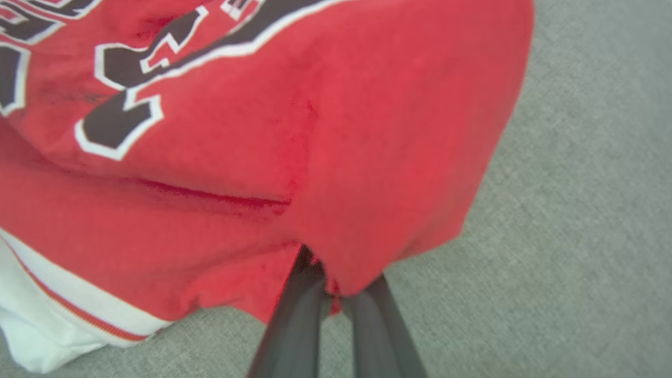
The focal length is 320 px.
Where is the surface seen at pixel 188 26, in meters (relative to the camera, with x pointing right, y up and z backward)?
(-0.057, 0.063, -0.125)

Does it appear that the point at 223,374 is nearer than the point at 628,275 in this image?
Yes

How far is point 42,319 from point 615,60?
30.5 centimetres

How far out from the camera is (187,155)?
0.08 meters

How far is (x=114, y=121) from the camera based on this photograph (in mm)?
85

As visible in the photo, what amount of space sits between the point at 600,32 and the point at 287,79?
205 mm

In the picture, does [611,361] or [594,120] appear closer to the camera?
[611,361]

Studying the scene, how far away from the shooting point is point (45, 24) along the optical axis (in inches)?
4.91

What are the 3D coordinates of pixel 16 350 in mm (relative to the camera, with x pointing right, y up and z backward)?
(-124, -62, -114)

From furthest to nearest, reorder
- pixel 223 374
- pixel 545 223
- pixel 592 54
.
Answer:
pixel 592 54, pixel 545 223, pixel 223 374

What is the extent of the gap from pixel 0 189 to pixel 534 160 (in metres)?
0.22

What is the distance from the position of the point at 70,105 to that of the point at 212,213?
0.197 ft

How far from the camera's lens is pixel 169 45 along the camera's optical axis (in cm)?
12.6

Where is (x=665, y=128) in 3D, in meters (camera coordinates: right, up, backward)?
(0.187, 0.035, -0.178)

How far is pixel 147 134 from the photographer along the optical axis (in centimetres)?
8.0

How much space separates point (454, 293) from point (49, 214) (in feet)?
0.51

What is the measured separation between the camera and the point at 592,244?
15.1 centimetres

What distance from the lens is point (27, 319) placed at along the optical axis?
111mm

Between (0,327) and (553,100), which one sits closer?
(0,327)

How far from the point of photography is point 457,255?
14.1 centimetres

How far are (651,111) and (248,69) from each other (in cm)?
22.4

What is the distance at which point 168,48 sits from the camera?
0.412 feet

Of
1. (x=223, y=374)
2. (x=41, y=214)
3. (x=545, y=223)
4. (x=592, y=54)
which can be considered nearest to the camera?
(x=41, y=214)
